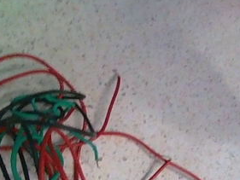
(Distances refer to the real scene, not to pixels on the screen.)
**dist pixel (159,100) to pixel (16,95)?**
14.4cm

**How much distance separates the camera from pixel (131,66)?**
35.4cm

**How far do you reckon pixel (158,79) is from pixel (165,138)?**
6.6cm

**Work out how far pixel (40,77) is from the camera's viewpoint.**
30.4cm

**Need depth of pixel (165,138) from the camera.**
34.1cm

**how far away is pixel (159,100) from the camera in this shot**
35.5cm

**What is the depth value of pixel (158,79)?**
36.5cm

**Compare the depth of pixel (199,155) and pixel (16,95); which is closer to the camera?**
Pixel (16,95)

